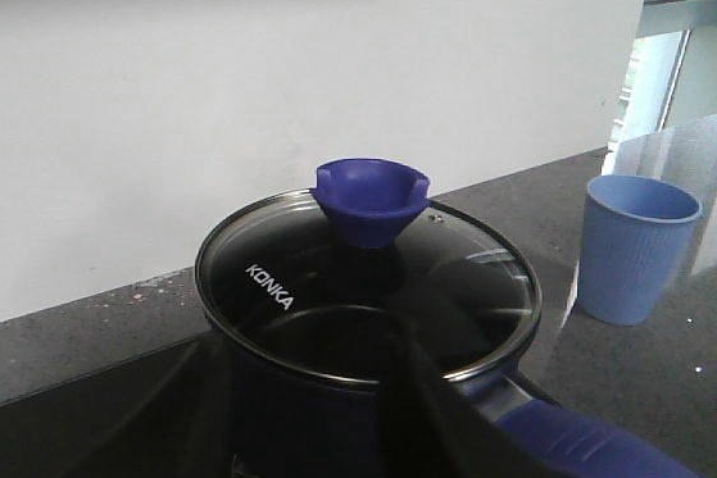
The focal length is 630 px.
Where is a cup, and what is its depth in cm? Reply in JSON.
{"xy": [638, 219], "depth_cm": 46.1}
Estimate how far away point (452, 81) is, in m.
0.65
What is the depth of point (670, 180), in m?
0.73
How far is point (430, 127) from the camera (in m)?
0.67
